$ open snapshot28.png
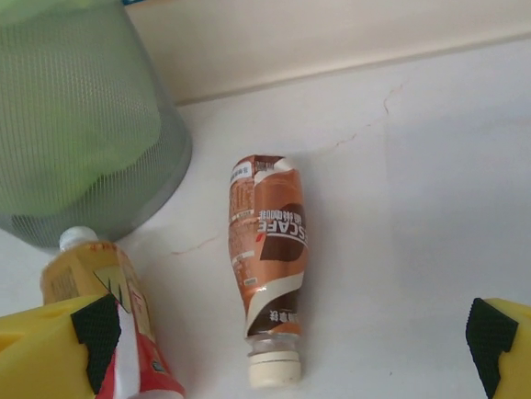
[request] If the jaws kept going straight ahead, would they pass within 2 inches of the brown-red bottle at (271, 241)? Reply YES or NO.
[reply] NO
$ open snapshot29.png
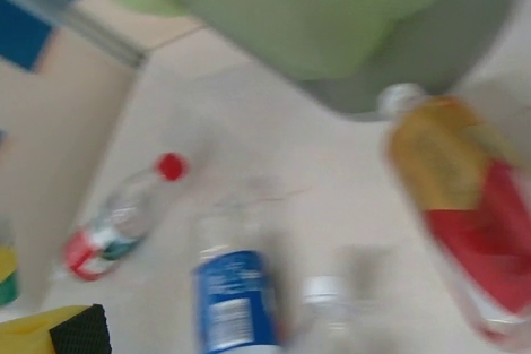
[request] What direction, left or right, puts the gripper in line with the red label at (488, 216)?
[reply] right
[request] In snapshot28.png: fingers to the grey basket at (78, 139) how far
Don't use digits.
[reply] ten inches
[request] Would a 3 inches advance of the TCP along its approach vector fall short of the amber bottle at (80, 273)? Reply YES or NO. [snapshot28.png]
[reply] YES
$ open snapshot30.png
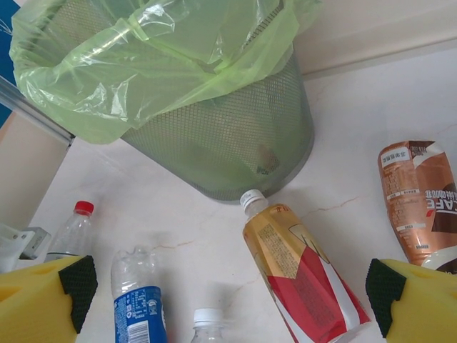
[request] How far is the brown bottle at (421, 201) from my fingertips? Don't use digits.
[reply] nine inches
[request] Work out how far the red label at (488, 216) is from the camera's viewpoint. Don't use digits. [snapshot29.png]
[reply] eight inches
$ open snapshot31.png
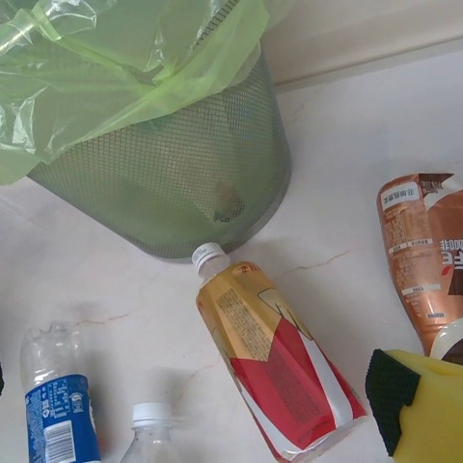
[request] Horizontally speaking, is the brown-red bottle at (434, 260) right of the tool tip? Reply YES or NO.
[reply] YES
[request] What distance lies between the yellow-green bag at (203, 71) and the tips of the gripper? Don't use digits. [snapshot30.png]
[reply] five inches
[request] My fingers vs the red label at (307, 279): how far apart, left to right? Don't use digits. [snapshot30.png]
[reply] three inches to the right
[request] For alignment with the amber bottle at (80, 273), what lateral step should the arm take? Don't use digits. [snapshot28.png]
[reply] six inches to the left
